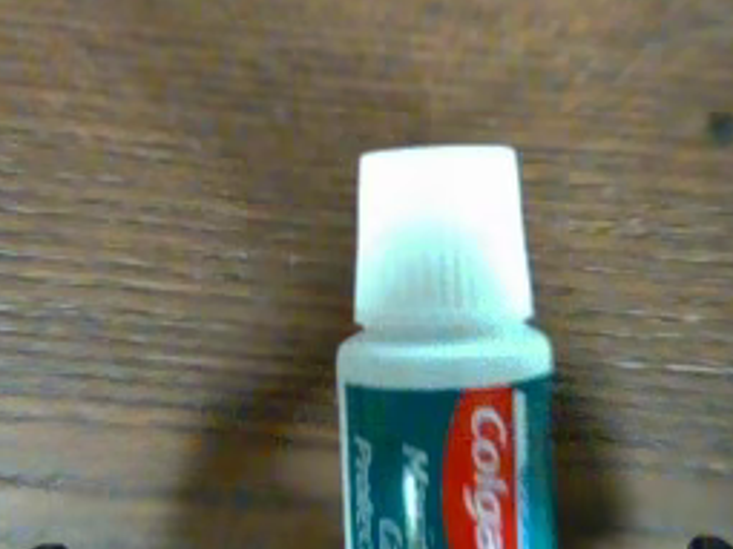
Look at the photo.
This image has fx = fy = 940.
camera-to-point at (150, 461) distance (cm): 11
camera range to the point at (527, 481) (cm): 9
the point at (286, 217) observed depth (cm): 11
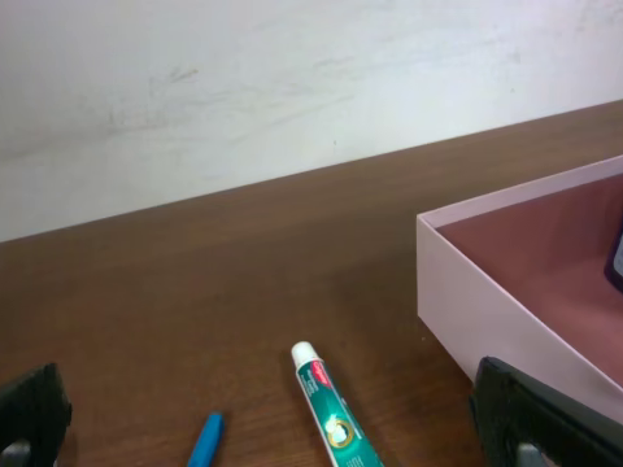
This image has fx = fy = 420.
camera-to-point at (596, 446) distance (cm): 6
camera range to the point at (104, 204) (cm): 57
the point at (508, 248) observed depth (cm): 33
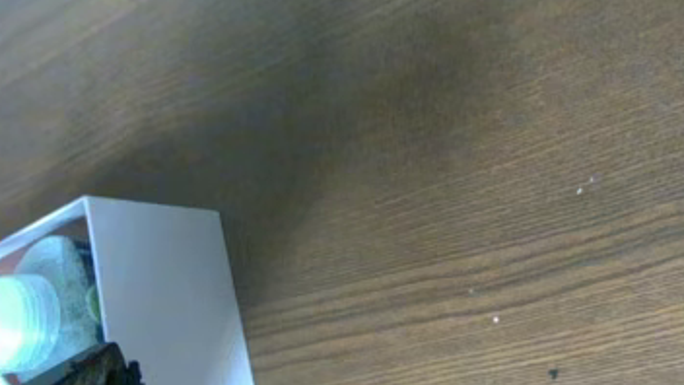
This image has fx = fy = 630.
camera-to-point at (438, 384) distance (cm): 32
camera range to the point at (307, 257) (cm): 37
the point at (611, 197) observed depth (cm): 28
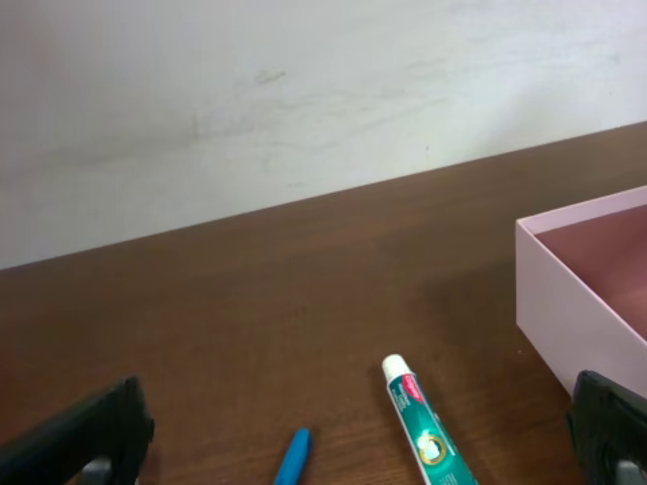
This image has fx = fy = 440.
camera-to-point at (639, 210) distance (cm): 28
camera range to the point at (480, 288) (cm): 37
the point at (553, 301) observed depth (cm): 25
